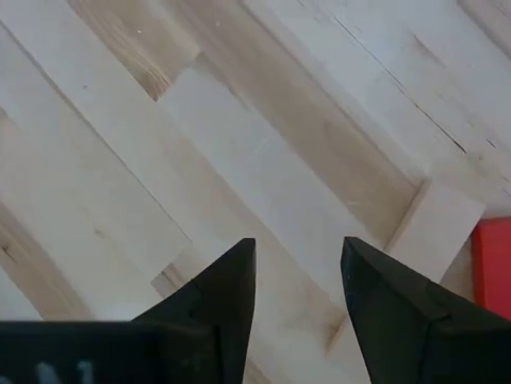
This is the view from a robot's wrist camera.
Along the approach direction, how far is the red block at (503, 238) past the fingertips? Approximately 0.056 m
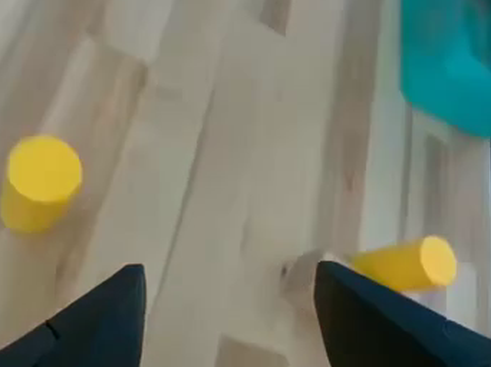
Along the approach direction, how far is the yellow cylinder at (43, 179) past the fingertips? Approximately 0.081 m
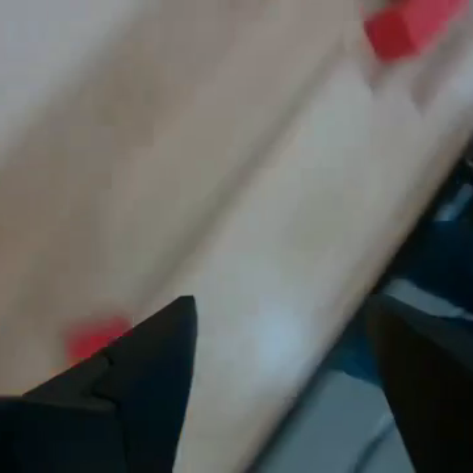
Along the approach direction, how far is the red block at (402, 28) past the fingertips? Approximately 0.182 m
